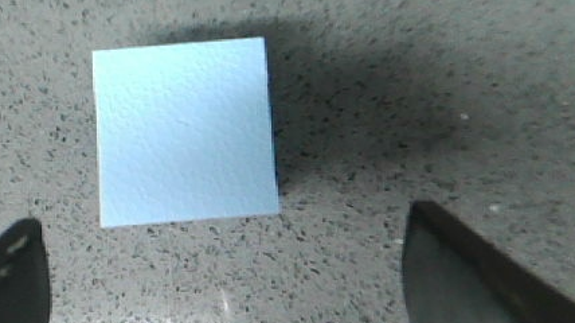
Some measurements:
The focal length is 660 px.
How much further along its pointing direction must the tool tip go to reach the level of the smooth blue block? No need to be exact.
Answer:
11 cm
Is the gripper lined up with the smooth blue block to within 1.1 cm?
Answer:
no
